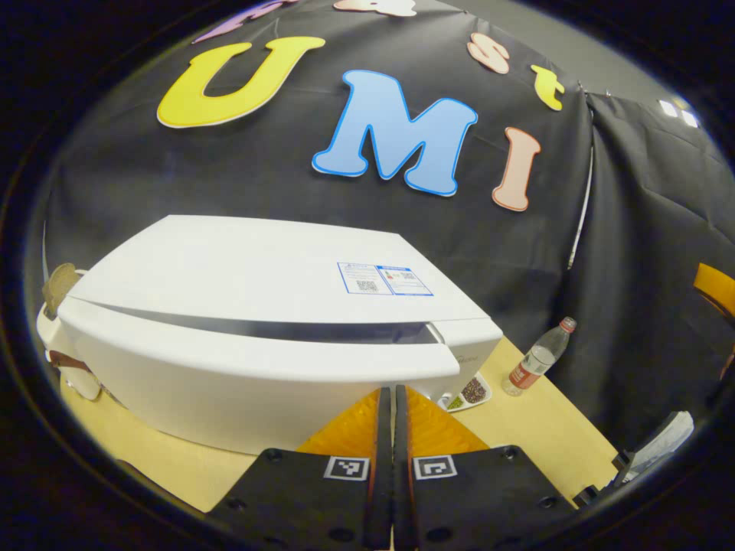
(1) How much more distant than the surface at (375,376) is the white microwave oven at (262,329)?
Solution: approx. 26 mm
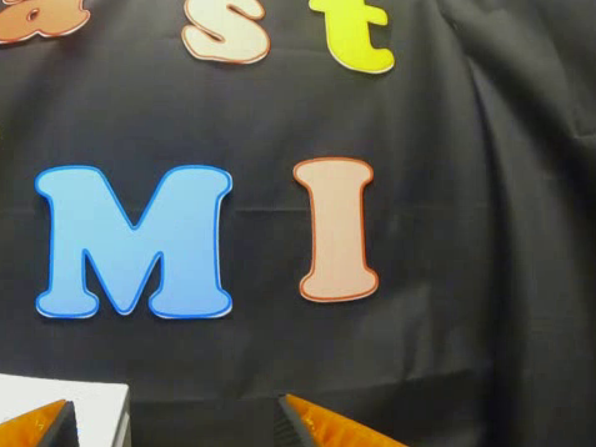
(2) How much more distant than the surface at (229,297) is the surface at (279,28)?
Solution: approx. 111 mm
